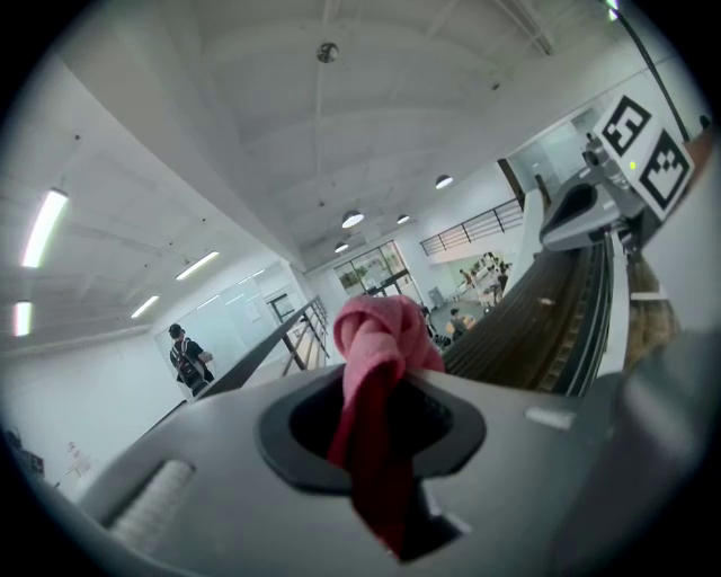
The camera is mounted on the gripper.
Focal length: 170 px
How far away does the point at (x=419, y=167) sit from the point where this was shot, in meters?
About 5.008 m from the camera.

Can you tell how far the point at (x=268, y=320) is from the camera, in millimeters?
It's 4031 mm away.

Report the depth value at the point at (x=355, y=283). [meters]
8.033 m, roughly.

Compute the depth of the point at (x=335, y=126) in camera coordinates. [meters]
Approximately 2.434 m.

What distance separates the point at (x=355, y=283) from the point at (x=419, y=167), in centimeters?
roughly 552.0 cm

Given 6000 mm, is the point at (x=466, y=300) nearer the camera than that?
no

